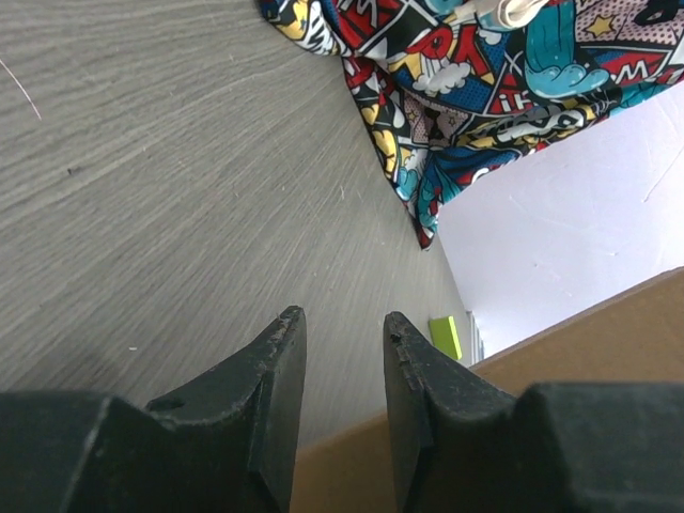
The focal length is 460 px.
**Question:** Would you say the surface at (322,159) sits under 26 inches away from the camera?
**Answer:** Yes

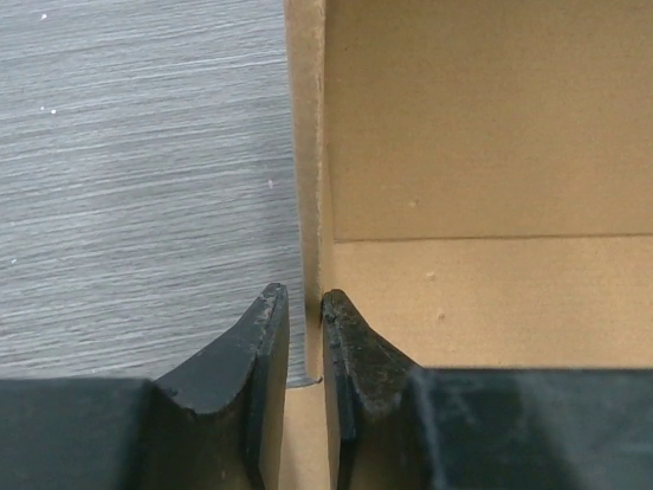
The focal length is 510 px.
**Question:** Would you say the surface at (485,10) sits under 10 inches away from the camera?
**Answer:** Yes

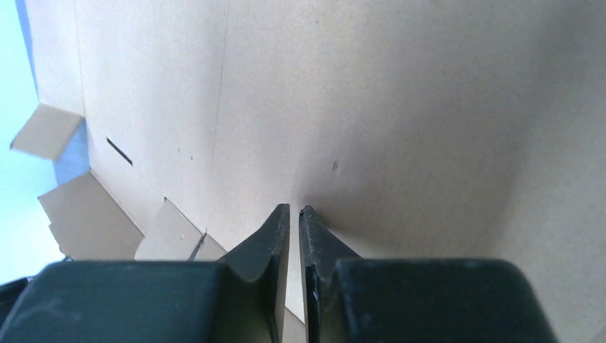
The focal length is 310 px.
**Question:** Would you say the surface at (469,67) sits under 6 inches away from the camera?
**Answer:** Yes

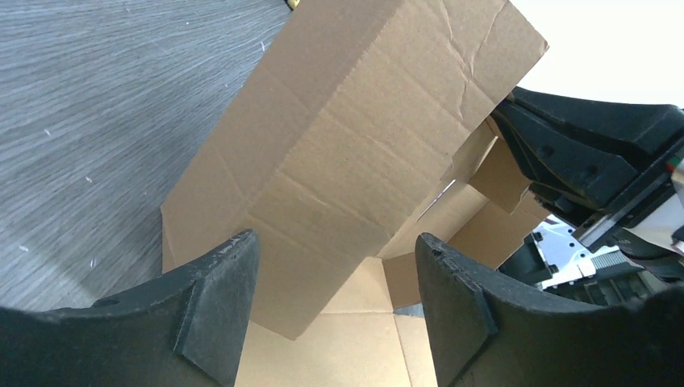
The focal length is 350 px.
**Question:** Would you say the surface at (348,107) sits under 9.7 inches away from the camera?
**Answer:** Yes

